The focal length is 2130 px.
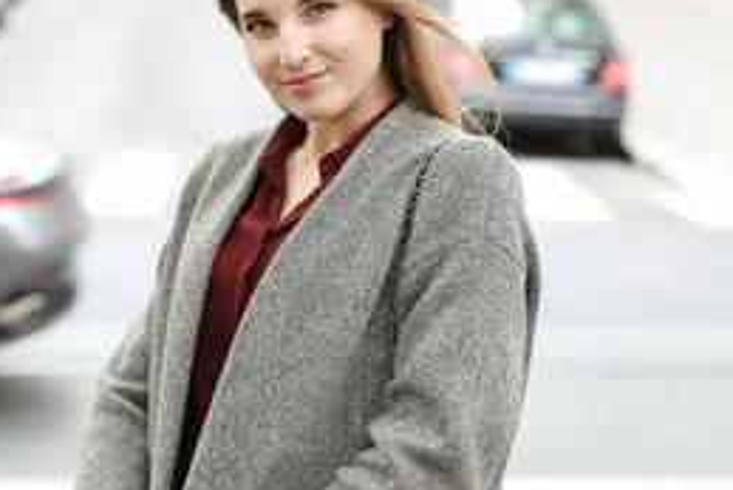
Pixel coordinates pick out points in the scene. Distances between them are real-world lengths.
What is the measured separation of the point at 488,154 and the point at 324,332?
27cm

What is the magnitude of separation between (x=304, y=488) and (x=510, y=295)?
300mm

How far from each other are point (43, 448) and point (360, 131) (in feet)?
18.0

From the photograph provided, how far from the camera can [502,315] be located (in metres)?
2.24

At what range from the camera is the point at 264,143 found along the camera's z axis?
2.50m

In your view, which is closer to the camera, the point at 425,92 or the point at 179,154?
the point at 425,92

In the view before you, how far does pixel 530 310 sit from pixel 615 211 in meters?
13.6

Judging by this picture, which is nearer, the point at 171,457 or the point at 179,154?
the point at 171,457

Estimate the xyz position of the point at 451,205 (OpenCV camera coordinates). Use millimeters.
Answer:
(90, -42, 2251)

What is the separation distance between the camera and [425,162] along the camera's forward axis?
90.0 inches

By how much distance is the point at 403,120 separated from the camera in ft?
7.73

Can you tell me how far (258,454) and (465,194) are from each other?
1.16 feet

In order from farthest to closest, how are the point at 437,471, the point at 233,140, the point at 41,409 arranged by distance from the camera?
the point at 41,409 → the point at 233,140 → the point at 437,471

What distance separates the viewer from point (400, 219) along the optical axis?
2257 millimetres

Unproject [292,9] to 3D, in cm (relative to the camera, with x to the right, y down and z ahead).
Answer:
(-8, -26, 231)

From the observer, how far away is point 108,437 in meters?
2.58

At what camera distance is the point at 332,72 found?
2336 mm

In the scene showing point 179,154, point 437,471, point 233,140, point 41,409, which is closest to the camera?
point 437,471

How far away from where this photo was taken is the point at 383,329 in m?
2.27

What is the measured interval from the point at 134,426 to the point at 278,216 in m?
0.37

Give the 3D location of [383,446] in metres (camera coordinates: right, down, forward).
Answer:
(0.02, 0.21, 2.18)

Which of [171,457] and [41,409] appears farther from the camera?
[41,409]

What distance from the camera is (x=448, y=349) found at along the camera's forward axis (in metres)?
2.19
